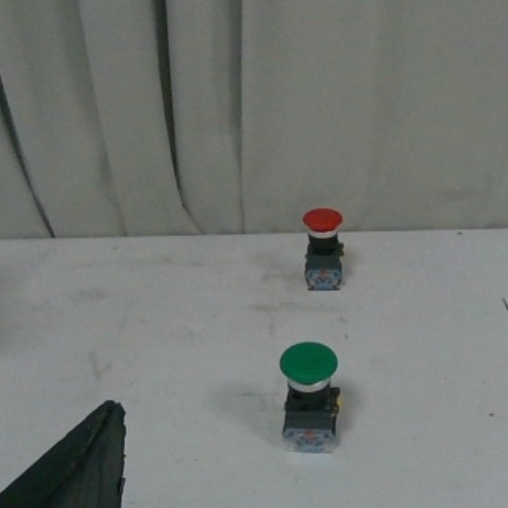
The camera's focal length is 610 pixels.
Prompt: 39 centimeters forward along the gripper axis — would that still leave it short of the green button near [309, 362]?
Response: no

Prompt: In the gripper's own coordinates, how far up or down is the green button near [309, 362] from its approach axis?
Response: down by 18.3 centimeters

